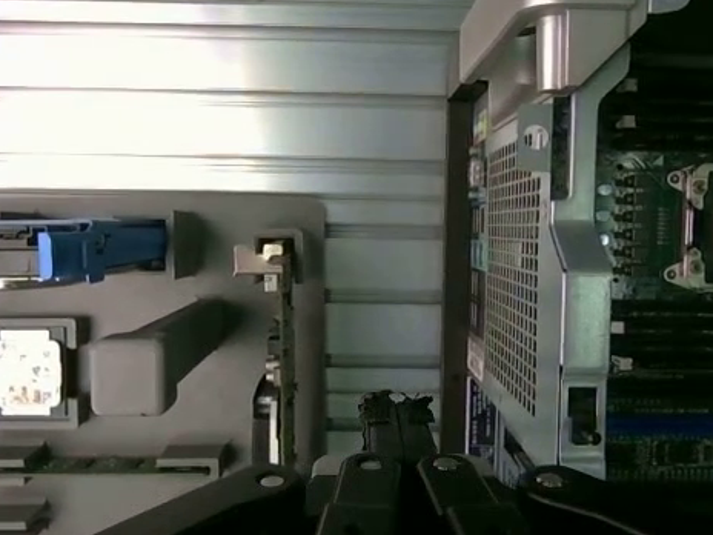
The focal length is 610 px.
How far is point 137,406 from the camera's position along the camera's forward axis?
0.748 ft

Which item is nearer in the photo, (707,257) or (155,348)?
(155,348)

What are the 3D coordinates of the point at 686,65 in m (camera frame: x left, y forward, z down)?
(-0.188, 0.336, -0.115)

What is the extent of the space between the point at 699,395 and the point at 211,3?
374 mm

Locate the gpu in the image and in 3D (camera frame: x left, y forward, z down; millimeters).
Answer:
(280, 362), at (36, 290, 45)

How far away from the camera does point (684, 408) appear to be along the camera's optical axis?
357mm

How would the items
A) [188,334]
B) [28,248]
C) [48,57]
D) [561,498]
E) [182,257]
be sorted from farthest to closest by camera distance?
[48,57] → [182,257] → [188,334] → [28,248] → [561,498]

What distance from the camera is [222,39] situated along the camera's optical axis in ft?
1.180

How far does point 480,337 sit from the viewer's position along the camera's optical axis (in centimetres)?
32.7

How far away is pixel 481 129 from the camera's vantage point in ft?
1.084

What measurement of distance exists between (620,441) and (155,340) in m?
0.277

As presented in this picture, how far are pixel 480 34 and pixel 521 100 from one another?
3.5 centimetres

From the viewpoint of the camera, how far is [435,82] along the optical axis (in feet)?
1.184

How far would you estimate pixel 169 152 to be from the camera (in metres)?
0.365

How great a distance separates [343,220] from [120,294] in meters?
0.142

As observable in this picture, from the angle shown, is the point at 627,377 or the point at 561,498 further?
the point at 627,377

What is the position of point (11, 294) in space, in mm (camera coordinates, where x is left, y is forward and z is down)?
(208, 364, 16)

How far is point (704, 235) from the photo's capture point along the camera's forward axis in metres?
0.349
